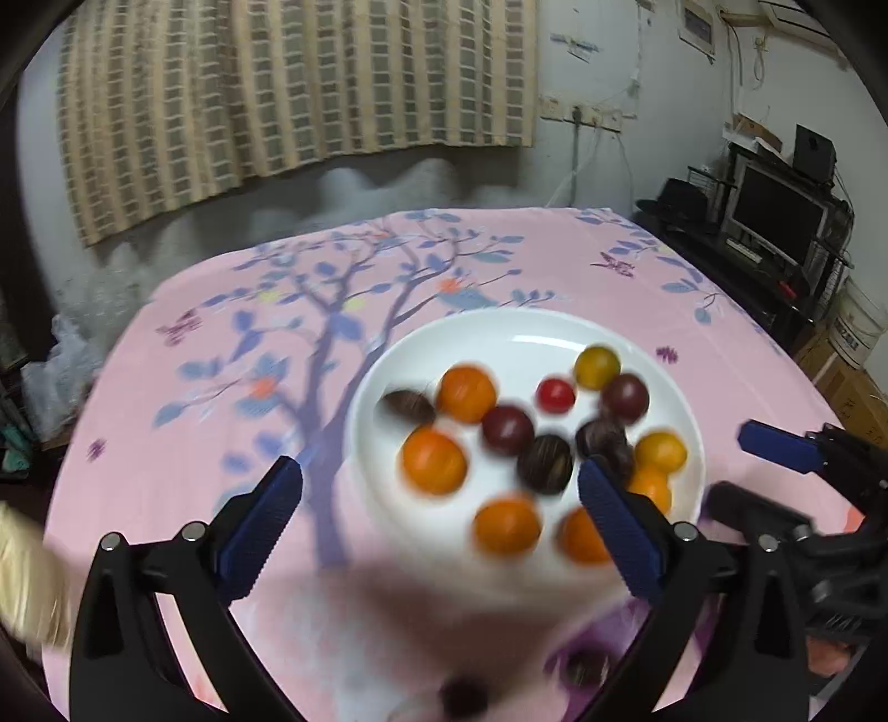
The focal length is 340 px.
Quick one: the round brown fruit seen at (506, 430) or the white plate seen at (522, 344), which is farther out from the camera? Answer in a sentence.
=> Looking at the white plate seen at (522, 344) and the round brown fruit seen at (506, 430), the one further back is the white plate.
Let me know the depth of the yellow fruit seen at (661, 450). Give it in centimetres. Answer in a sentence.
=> Relative to the camera, the yellow fruit seen at (661, 450) sits at a depth of 18.4 cm.
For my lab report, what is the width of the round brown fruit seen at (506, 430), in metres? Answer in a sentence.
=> In reality, the round brown fruit seen at (506, 430) is 0.031 m wide.
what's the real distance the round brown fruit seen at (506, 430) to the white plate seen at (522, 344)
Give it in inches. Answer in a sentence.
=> The actual distance between the round brown fruit seen at (506, 430) and the white plate seen at (522, 344) is close to 4.7 in.
